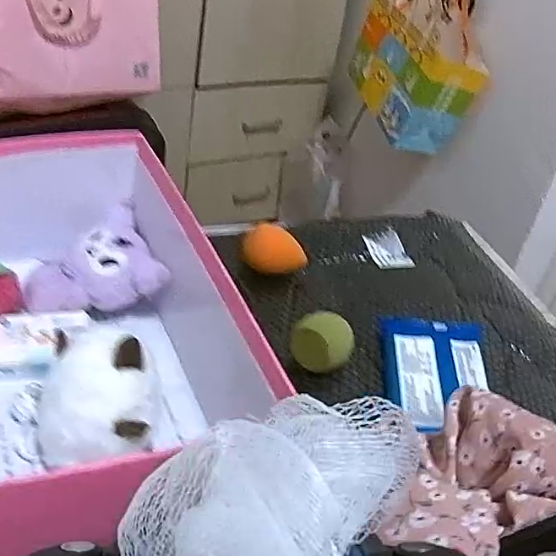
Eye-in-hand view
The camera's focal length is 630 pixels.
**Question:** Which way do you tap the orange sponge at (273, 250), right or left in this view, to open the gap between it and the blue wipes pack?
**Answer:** left

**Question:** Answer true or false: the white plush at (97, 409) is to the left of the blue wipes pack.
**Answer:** true

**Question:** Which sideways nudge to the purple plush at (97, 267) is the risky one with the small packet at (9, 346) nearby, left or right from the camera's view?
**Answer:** left

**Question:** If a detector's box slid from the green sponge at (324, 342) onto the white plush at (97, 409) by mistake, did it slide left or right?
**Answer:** left

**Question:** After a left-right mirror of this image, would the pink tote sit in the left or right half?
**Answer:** right

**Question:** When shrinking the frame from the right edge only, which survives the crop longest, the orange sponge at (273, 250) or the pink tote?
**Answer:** the pink tote

